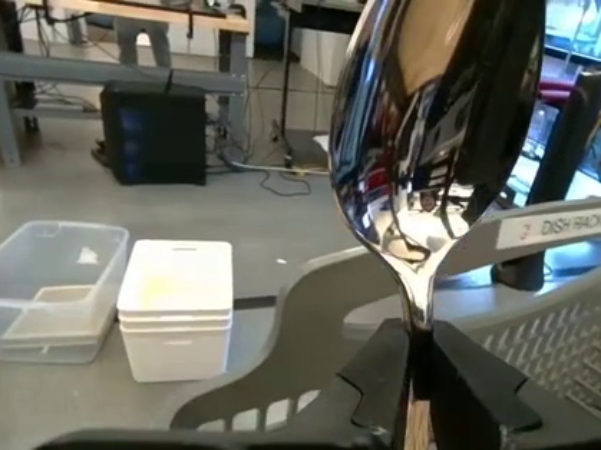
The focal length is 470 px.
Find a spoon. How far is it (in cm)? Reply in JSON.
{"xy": [436, 88], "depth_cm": 8.8}
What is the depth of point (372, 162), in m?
0.09
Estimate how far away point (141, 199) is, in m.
2.34
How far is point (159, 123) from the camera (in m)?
2.36
